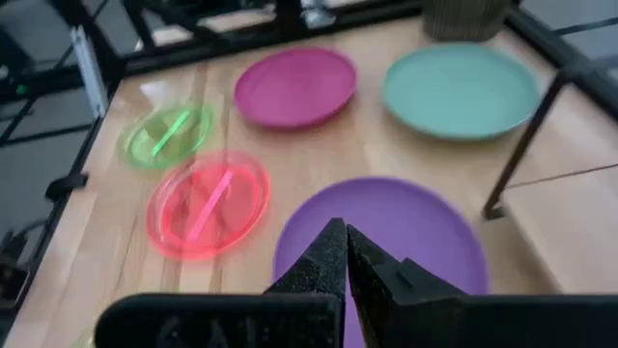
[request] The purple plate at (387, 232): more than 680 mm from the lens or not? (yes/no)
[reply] no
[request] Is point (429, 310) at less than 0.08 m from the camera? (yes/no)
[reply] yes
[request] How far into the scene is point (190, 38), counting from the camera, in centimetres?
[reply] In camera coordinates, point (190, 38) has a depth of 64.7 cm.
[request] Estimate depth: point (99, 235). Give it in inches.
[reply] Point (99, 235) appears at a camera distance of 15.3 in.
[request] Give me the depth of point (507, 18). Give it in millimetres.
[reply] The z-distance from the camera to point (507, 18) is 526 mm.
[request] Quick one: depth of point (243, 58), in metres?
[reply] The depth of point (243, 58) is 0.598 m.
